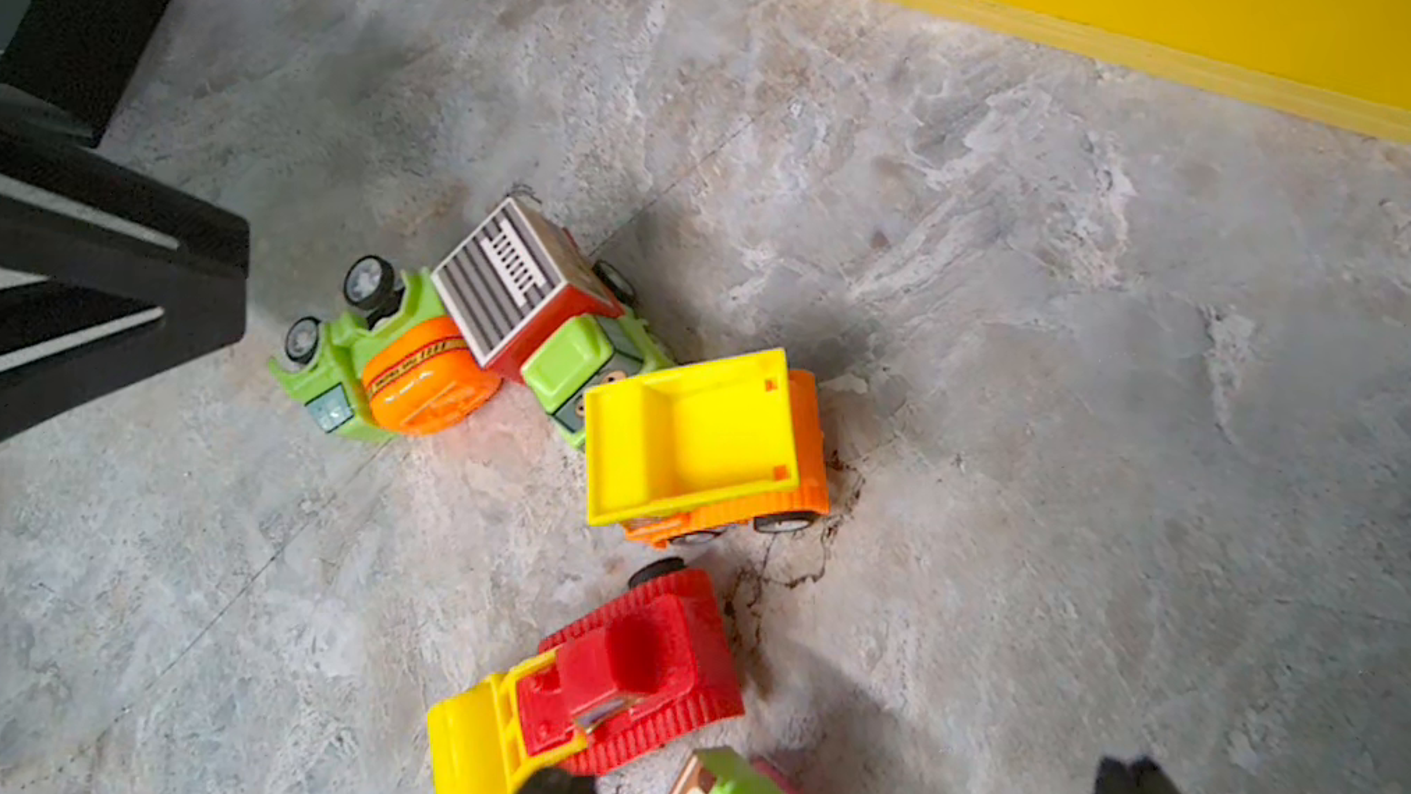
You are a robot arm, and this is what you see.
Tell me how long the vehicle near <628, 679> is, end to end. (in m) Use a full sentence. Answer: A ruler laid along the vehicle near <628, 679> would read about 0.068m.
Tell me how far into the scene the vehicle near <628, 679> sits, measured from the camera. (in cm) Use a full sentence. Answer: In this image, the depth of the vehicle near <628, 679> is roughly 17.2cm.
